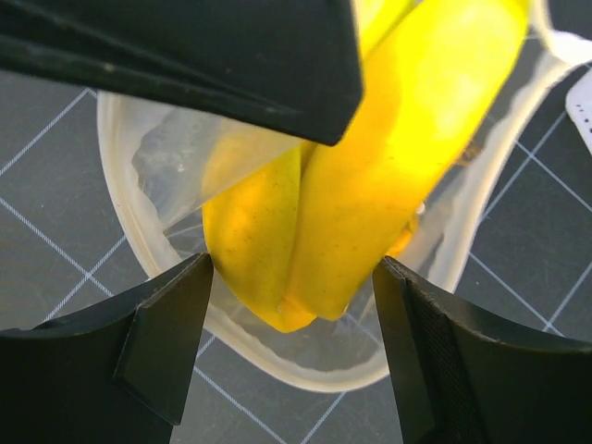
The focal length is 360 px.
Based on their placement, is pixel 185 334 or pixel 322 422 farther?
pixel 322 422

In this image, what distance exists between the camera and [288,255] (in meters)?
0.128

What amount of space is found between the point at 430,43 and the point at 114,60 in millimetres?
71

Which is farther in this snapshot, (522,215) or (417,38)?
(522,215)

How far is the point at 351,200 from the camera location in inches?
4.15

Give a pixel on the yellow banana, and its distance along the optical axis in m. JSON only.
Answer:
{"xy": [370, 176], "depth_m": 0.100}

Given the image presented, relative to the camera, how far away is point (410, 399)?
3.86 inches

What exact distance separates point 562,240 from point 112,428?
0.369 meters

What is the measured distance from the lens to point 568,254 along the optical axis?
0.318 metres

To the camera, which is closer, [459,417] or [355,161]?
[459,417]

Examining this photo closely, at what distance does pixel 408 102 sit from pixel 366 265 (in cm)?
5.5

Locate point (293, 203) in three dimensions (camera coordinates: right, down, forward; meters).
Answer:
(-0.001, -0.006, 0.115)

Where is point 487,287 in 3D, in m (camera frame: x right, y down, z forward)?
(0.163, 0.056, 0.309)

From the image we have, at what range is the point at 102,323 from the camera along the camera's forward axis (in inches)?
2.91

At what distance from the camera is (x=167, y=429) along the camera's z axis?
10.3cm

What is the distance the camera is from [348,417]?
0.289m

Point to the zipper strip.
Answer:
[305,365]

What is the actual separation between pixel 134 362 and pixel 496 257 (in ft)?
1.022

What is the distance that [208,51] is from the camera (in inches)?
1.99
